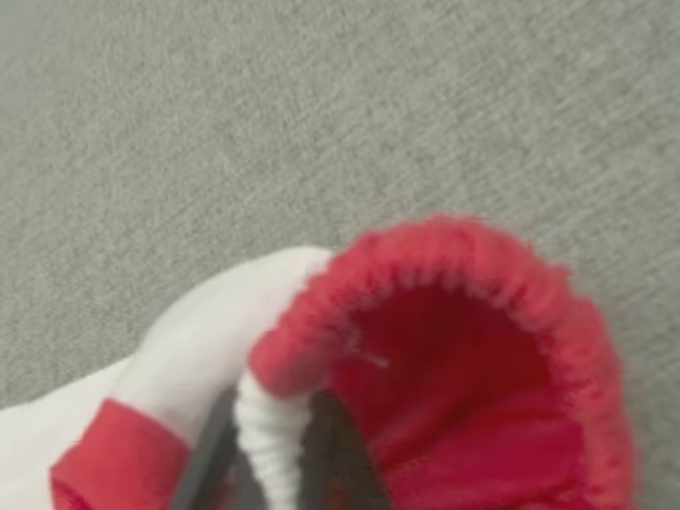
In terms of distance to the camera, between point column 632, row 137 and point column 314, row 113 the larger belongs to point column 314, row 113.
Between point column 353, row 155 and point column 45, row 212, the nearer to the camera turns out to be point column 353, row 155.
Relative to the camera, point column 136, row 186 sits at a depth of 18.2 centimetres.
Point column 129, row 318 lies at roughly 16.0 centimetres from the camera.
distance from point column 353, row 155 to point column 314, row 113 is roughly 1.6 centimetres
